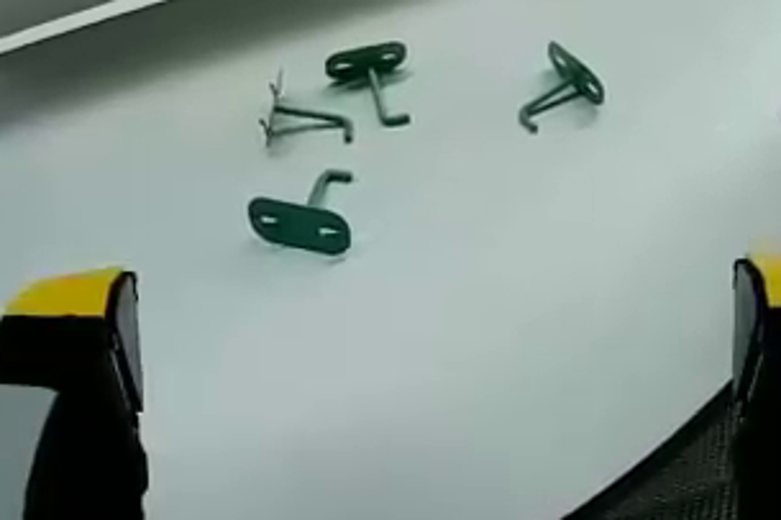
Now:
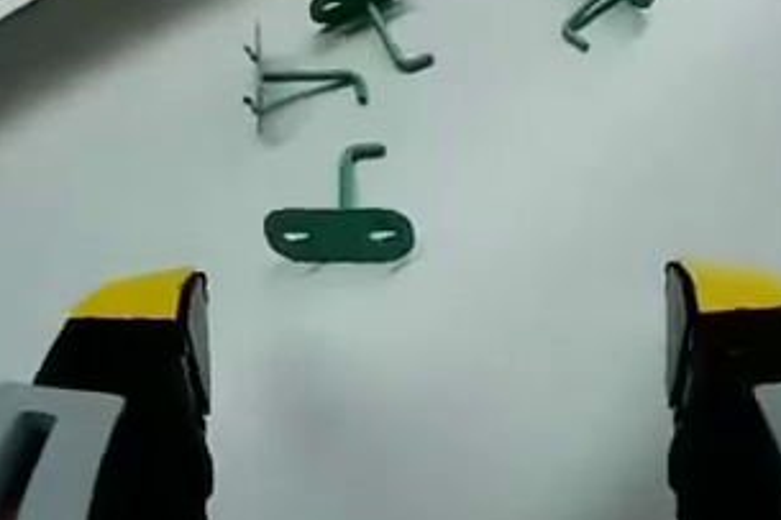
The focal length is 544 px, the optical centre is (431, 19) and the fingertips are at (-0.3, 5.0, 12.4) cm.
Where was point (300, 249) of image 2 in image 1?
[270, 231]
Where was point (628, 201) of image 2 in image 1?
[536, 252]
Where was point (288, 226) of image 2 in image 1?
[264, 211]
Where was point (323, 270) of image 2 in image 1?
[283, 251]
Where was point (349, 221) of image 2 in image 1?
[308, 216]
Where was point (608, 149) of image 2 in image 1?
[530, 211]
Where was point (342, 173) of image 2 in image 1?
[317, 187]
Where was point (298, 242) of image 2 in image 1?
[269, 224]
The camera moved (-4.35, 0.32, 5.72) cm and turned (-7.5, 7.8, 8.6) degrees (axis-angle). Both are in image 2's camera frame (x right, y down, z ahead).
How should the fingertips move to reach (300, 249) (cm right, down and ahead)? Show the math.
Same point in image 1: (270, 231)
Lens distortion: significant, but it mostly cancels in the depth
Corrected for the turn = (270, 231) rotated by (7.5, -7.8, -8.6) degrees = (224, 187)
Shift in x = 224 − 300 = -76 px
Pixels from centre = 224 − 431 = -207 px
Depth = (focal length × move right − pixels from centre × move ahead) ÷ shift = (544 × (-4.35) − (-207) × 5.72) ÷ (-76) = (-2366.4 − (-1184.04)) ÷ (-76) = -1182.36 ÷ (-76) = 15.6 cm
Right of the camera ≈ -4.1 cm
Down from the camera ≈ 7.3 cm
From the fingertips = (right, down, depth) − fingertips = (-4.1, 7.3, 15.6) − (-0.3, 5.0, 12.4) = (-3.8, 2.3, 3.2) cm
Would the fingertips close on that exact spot? no
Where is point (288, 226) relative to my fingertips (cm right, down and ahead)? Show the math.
Same point in image 1: (264, 211)
Lens distortion: significant, but it mostly cancels in the depth
Corrected for the turn = (264, 211) rotated by (7.5, -7.8, -8.6) degrees = (214, 170)
Shift in x = 214 − 288 = -74 px
Pixels from centre = 214 − 431 = -217 px
Depth = (focal length × move right − pixels from centre × move ahead) ÷ shift = (544 × (-4.35) − (-217) × 5.72) ÷ (-74) = (-2366.4 − (-1241.24)) ÷ (-74) = -1125.16 ÷ (-74) = 15.2 cm
Right of the camera ≈ -4.4 cm
Down from the camera ≈ 6.3 cm
From the fingertips = (right, down, depth) − fingertips = (-4.4, 6.3, 15.2) − (-0.3, 5.0, 12.4) = (-4.1, 1.3, 2.8) cm
Would the fingertips close on that exact spot? no
